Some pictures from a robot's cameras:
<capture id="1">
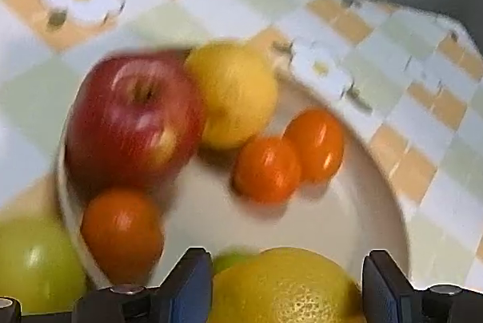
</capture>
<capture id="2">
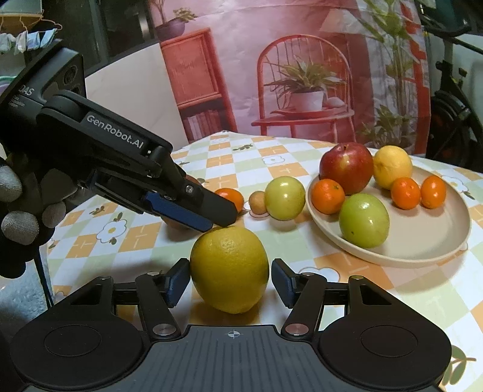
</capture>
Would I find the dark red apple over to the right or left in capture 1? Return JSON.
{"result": "left"}

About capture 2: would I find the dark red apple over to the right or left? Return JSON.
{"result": "right"}

